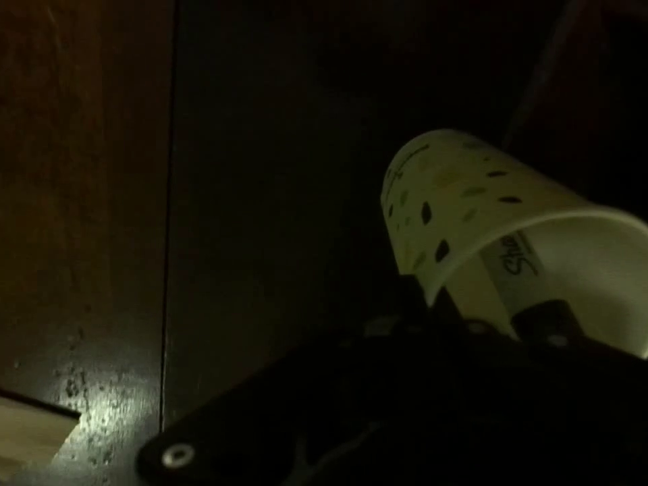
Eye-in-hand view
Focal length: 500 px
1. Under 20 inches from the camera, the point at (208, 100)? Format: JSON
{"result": true}
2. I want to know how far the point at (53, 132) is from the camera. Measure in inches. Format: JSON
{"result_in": 11.6}
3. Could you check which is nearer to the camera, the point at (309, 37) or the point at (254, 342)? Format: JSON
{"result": "point at (309, 37)"}
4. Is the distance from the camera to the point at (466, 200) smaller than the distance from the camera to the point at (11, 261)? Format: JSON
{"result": true}
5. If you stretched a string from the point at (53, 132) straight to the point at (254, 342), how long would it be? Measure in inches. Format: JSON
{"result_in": 9.1}
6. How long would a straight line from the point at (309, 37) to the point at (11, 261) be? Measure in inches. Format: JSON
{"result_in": 10.0}
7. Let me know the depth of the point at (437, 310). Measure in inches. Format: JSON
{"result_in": 5.6}
